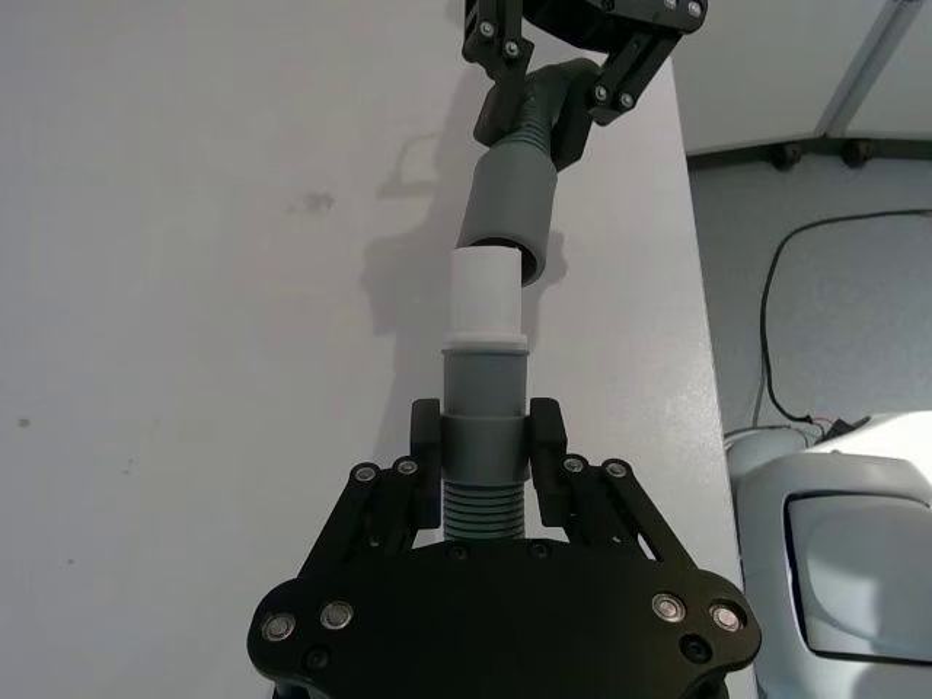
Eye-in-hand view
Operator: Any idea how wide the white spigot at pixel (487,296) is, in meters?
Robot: Approximately 0.021 m.
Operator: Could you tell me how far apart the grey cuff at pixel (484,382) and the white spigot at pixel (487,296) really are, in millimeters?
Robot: Approximately 26 mm.
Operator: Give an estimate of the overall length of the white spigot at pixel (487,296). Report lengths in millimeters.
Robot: Approximately 31 mm.
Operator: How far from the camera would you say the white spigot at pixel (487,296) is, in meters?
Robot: Approximately 0.172 m.
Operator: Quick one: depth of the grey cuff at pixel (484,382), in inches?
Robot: Approximately 6.6 in.
